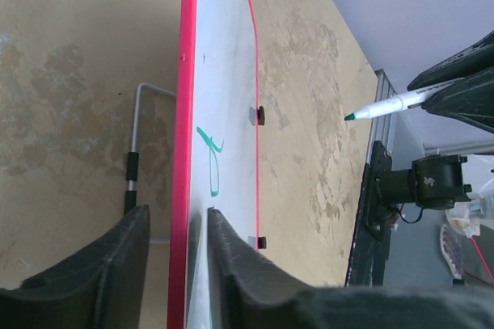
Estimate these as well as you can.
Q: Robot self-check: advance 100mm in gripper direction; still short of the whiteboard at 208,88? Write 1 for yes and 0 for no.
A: 0
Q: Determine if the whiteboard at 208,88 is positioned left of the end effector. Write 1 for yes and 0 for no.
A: 0
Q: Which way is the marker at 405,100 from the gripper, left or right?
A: Right.
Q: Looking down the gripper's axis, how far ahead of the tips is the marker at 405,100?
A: Approximately 7.8cm.
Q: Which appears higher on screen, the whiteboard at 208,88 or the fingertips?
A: The whiteboard at 208,88.
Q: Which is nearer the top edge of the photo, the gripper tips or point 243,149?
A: Point 243,149.
